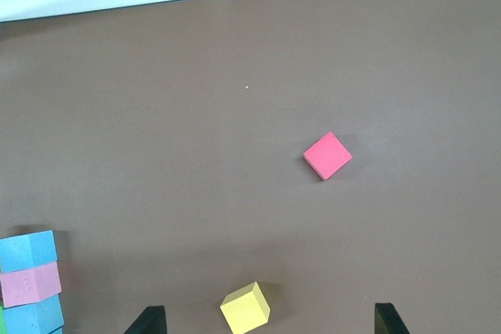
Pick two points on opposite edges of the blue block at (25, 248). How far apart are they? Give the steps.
True size ≈ 5.9 cm
Edges: (23, 234), (29, 268)
Size in the image = √((29 − 23)² + (268 − 234)²) = 35 px
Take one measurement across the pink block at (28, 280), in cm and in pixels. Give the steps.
True size ≈ 5.9 cm
Edges: (26, 269), (34, 302)
Size in the image = √((34 − 26)² + (302 − 269)²) = 34 px
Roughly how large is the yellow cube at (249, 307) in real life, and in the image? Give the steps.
True size ≈ 7.3 cm
Edges: (225, 319), (265, 300)
Size in the image = √((265 − 225)² + (319 − 300)²) = 44 px
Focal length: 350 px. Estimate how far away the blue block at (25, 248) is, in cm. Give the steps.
Distance = focal length × true size ÷ size in the image = 350 × 5.9 ÷ 35 = 59.0 cm
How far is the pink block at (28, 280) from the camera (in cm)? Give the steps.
Distance = focal length × true size ÷ size in the image = 350 × 5.9 ÷ 34 = 60.7 cm
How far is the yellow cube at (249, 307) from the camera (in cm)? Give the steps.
Distance = focal length × true size ÷ size in the image = 350 × 7.3 ÷ 44 = 58.1 cm
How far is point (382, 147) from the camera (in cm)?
65.0
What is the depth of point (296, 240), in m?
0.655
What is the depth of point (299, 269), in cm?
65.4
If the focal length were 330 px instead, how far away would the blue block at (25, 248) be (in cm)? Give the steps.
Distance = focal length × true size ÷ size in the image = 330 × 5.9 ÷ 35 = 55.6 cm
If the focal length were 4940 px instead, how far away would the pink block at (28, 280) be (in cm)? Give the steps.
Distance = focal length × true size ÷ size in the image = 4940 × 5.9 ÷ 34 = 857.2 cm
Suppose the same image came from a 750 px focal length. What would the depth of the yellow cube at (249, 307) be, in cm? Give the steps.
Distance = focal length × true size ÷ size in the image = 750 × 7.3 ÷ 44 = 124.4 cm
